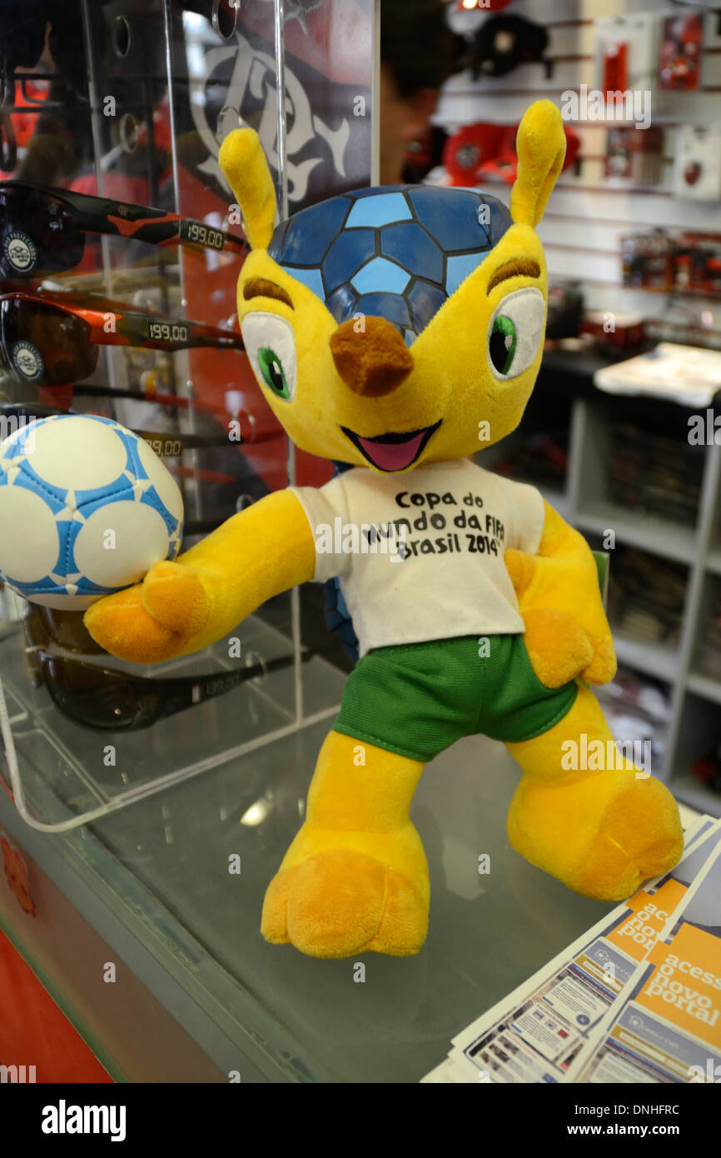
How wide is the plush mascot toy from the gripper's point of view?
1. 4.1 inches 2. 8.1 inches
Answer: 2
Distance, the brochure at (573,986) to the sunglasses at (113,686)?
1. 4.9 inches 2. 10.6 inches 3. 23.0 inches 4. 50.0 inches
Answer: 2
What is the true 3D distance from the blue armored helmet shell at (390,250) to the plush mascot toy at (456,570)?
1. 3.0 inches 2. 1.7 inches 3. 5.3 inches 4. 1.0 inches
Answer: 3
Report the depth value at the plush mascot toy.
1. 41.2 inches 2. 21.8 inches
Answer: 2
